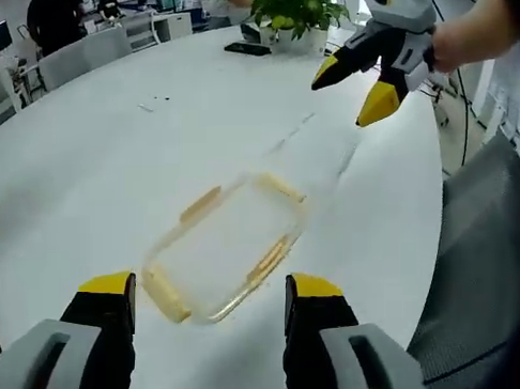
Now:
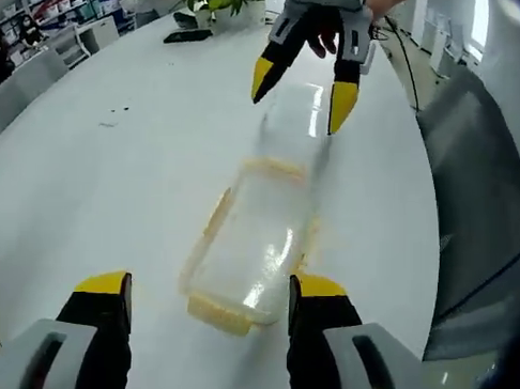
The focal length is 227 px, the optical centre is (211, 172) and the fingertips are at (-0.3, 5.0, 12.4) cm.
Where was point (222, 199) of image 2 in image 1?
[208, 193]
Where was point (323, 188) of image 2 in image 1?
[314, 218]
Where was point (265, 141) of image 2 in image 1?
[275, 161]
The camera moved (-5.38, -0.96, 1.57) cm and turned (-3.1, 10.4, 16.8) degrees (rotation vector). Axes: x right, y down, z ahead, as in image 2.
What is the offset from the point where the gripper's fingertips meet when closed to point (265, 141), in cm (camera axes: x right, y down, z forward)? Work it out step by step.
Match in image 1: (275, 161)
Lens distortion: small
With the camera's turn undone = (275, 161) rotated by (3.1, -10.4, -16.8) degrees = (226, 138)
Disparity in x = 226 - 265 = -39 px
Pixels from centre = 226 - 211 = 15 px
Depth = (focal length × move right - pixels from centre × move ahead) / disparity = (227 × (-5.38) - 15 × 1.57) / (-39) = (-1221.26 - 23.55) / (-39) = -1244.81 / (-39) = 31.9 cm
Right of the camera ≈ 7.8 cm
Down from the camera ≈ -4.4 cm
From the fingertips = (right, down, depth) - fingertips = (7.8, -4.4, 31.9) - (-0.3, 5.0, 12.4) = (8.1, -9.4, 19.5) cm
If I closed now, would that point be between the fingertips? no
